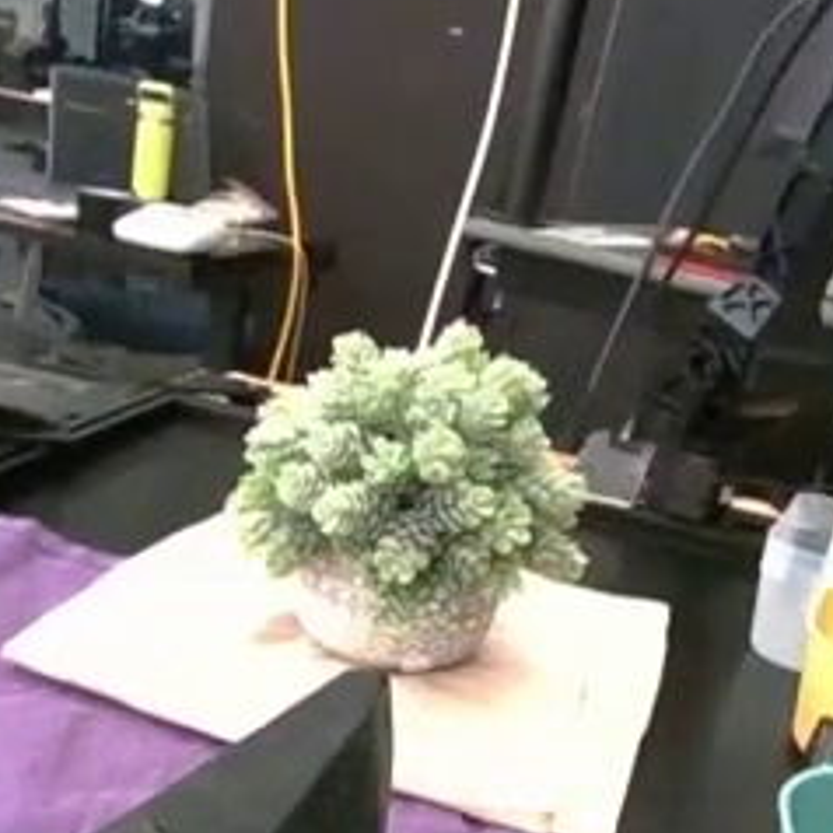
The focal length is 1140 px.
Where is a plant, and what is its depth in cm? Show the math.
Position in the image: (407, 495)
Endpoints: (238, 517), (545, 432)
Apparent span = √((545 − 238)² + (517 − 432)²) = 319 px
Physical span ≈ 13.1 cm
Distance = focal length × physical span ÷ apparent span = 1140 × 13.1 ÷ 319 = 46.8 cm
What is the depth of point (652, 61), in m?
1.62
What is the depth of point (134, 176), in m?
2.68
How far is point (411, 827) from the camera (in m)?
0.39
